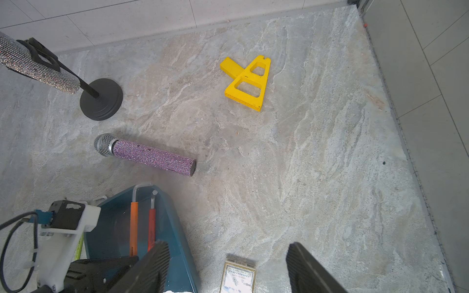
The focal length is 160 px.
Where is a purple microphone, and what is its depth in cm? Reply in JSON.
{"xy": [131, 151], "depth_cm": 39.6}
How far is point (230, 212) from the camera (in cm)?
36.3
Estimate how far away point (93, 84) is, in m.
0.489
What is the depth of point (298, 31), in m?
0.449
